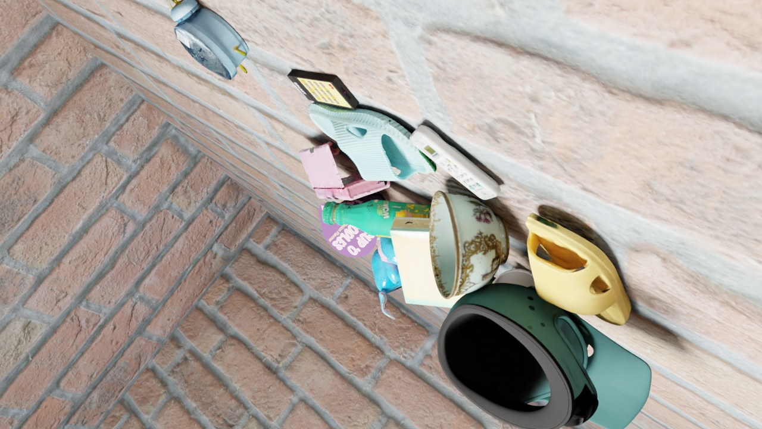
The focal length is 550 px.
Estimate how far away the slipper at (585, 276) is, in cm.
73.1
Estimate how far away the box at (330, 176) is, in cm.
107.4
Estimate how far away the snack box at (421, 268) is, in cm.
96.8
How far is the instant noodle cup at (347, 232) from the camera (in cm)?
113.7
